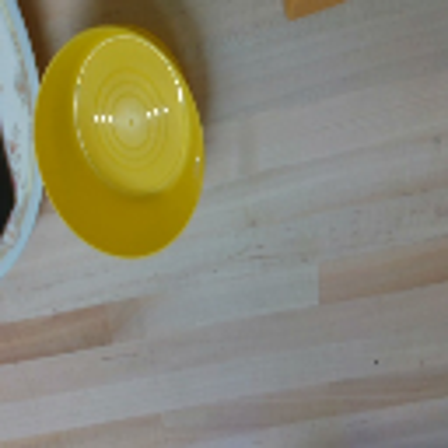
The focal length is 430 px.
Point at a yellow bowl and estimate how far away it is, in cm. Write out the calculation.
Location: (120, 131)
Edge pixels: (36, 143), (201, 143)
Size in the image = 201 − 36 = 165 px
Real size ≈ 11.2 cm
Depth = focal length × real size / size in the image = 430 × 11.2 / 165 = 29.2 cm
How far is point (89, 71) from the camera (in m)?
0.307
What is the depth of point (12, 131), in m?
0.322
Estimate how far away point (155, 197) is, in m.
0.336
